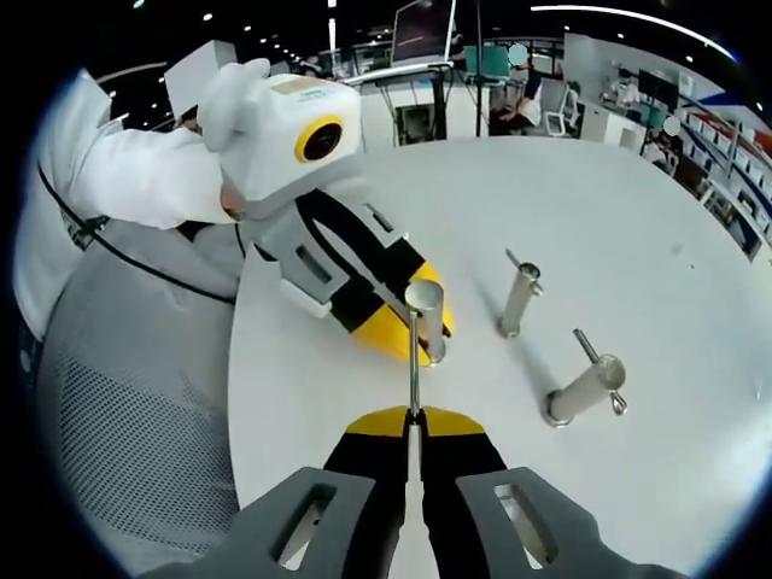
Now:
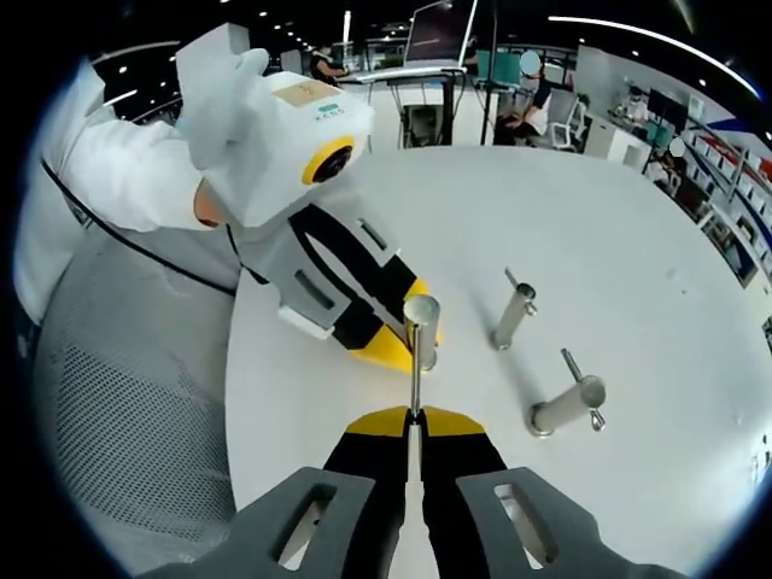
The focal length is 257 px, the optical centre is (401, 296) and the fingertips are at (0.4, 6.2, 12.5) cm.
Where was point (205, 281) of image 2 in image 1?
[208, 293]
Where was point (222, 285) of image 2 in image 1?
[224, 295]
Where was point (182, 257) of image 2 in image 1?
[184, 271]
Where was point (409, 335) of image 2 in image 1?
[411, 324]
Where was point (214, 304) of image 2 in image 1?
[216, 316]
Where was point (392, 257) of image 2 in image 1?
[398, 239]
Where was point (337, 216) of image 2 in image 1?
[343, 201]
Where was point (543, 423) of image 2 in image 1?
[559, 412]
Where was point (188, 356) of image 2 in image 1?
[192, 369]
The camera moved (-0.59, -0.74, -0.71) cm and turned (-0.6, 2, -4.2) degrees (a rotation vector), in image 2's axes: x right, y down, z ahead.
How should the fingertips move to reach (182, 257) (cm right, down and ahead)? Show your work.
Same point in image 1: (184, 271)
Lens distortion: too large to triangulate
Depth by eye ≈ 18.5 cm
Right of the camera ≈ -22.0 cm
Down from the camera ≈ -3.9 cm
Offset = (right, down, depth) - fingertips = (-22.0, -3.9, 18.5) - (0.4, 6.2, 12.5) = (-22.4, -10.1, 6.0) cm
Between the fingers? no
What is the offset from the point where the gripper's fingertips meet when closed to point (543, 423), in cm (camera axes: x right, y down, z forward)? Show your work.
Same point in image 1: (559, 412)
Lens distortion: too large to triangulate
Depth by eye ≈ 13.4 cm
Right of the camera ≈ 9.2 cm
Down from the camera ≈ 8.3 cm
Offset = (right, down, depth) - fingertips = (9.2, 8.3, 13.4) - (0.4, 6.2, 12.5) = (8.8, 2.1, 0.9) cm
Between the fingers? no
